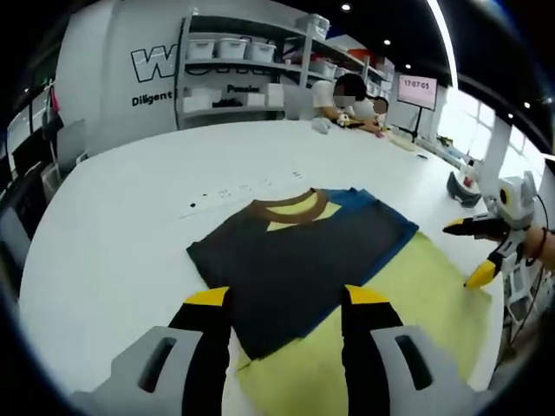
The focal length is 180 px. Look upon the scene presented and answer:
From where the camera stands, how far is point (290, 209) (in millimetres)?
290

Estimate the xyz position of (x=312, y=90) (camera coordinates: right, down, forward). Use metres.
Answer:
(0.244, -0.917, 1.219)

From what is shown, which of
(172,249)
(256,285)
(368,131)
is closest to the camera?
(256,285)

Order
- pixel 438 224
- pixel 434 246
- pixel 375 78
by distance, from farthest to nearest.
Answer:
pixel 375 78, pixel 438 224, pixel 434 246

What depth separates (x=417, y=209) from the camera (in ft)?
1.154

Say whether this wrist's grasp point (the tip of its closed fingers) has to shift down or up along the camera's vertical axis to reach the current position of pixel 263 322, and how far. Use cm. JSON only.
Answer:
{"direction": "down", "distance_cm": 5.3}

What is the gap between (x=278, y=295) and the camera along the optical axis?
167mm

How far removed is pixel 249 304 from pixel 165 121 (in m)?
2.463

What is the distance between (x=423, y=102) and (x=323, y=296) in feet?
6.849

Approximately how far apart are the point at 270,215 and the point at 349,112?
146.1 centimetres

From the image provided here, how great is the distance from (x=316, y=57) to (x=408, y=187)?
3264mm

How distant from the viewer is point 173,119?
1.834m

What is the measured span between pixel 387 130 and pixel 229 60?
1680 mm

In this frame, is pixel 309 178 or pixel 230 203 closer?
pixel 230 203

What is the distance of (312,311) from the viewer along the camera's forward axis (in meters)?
0.156

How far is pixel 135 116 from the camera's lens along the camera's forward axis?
1.486 m

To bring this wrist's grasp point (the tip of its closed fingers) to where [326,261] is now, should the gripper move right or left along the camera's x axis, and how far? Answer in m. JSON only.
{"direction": "right", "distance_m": 0.057}

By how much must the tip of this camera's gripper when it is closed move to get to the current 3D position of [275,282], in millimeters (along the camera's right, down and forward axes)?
(-4, 27, 56)

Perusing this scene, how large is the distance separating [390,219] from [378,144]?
756 mm

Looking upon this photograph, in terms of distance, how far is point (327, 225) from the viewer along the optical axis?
0.266m

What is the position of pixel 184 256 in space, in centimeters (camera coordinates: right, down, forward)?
(-11.8, 5.9, 19.7)

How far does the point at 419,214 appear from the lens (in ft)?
1.099

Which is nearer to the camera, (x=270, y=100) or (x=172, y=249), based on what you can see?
(x=172, y=249)

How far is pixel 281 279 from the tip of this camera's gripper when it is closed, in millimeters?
65

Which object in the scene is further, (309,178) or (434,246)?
(309,178)

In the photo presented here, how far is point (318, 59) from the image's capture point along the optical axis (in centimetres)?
244.2

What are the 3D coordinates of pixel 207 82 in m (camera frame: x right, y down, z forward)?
(-0.957, -1.622, 1.847)
